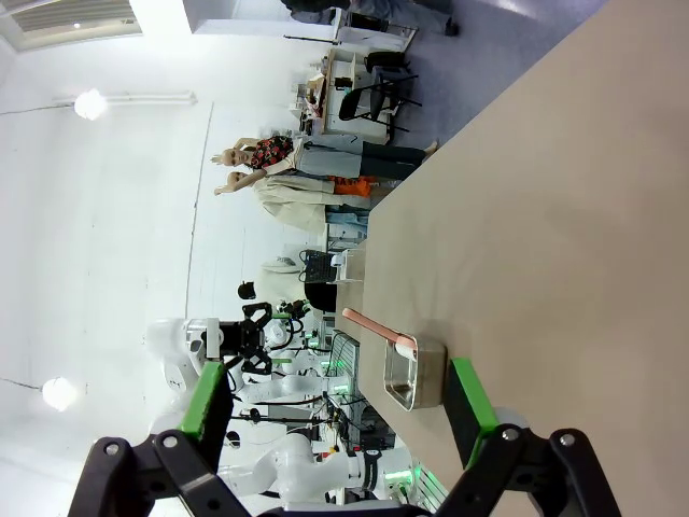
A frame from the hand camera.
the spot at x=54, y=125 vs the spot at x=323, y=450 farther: spot at x=54, y=125
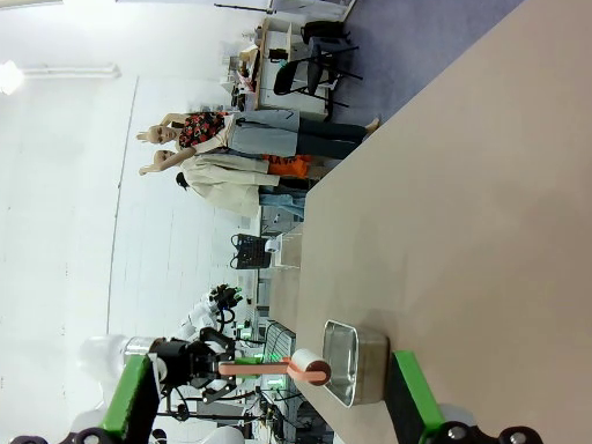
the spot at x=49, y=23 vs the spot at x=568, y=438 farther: spot at x=49, y=23
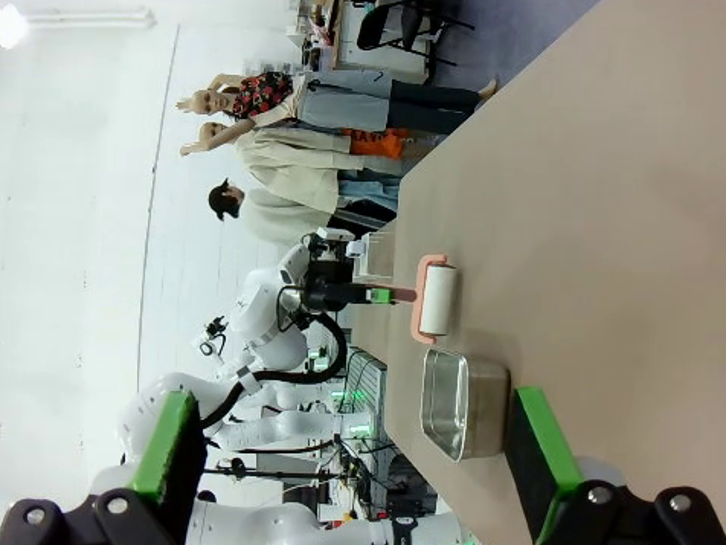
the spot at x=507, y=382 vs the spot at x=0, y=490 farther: spot at x=0, y=490
